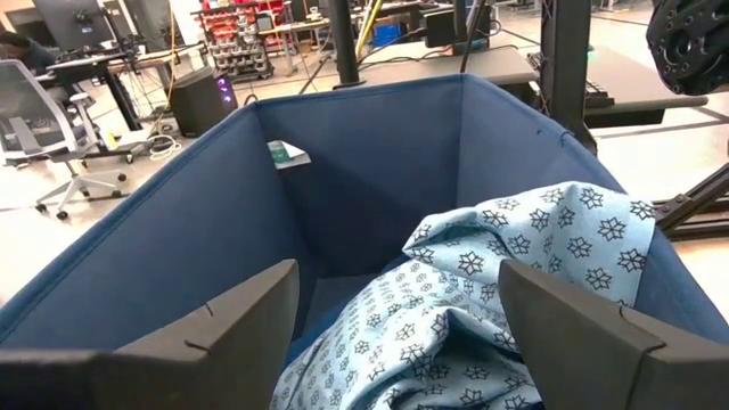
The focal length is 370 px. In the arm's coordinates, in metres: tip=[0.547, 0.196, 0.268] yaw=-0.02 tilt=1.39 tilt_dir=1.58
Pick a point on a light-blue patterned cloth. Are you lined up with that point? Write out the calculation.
Light-blue patterned cloth: pixel (535, 234)
Going straight down, the gripper lands at: (416, 360)
Offset right in the image ≈ 0.054 m
Offset up in the image ≈ 0.036 m
Image right, in the arm's axes = (cos(yaw), sin(yaw)) = (cos(-0.02), sin(-0.02)) = (1.000, -0.020)
Image up, in the arm's axes = (-sin(yaw), cos(yaw)) = (0.020, 1.000)
Move = offset right × image right + offset up × image up = 0.054 × (1.000, -0.020) + 0.036 × (0.020, 1.000) = (0.055, 0.035) m
New position = tip + move = (0.547, 0.196) + (0.055, 0.035) = (0.602, 0.231) m
Length of the move = √(0.055² + 0.035²) = 0.065 m
Lined up (within 0.02 m)? 0.065 ≥ 0.02, so no
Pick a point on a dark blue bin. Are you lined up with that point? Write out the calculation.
Dark blue bin: pixel (171, 228)
Going straight down, the gripper lands at: (416, 360)
Offset right in the image ≈ -0.162 m
Offset up in the image ≈ 0.136 m
Image right, in the arm's axes = (cos(yaw), sin(yaw)) = (cos(-0.02), sin(-0.02)) = (1.000, -0.020)
Image up, in the arm's axes = (-sin(yaw), cos(yaw)) = (0.020, 1.000)
Move = offset right × image right + offset up × image up = -0.162 × (1.000, -0.020) + 0.136 × (0.020, 1.000) = (-0.159, 0.139) m
New position = tip + move = (0.547, 0.196) + (-0.159, 0.139) = (0.388, 0.335) m
Length of the move = √((-0.159)² + 0.139²) = 0.211 m
Lined up (within 0.02 m)? 0.211 ≥ 0.02, so no
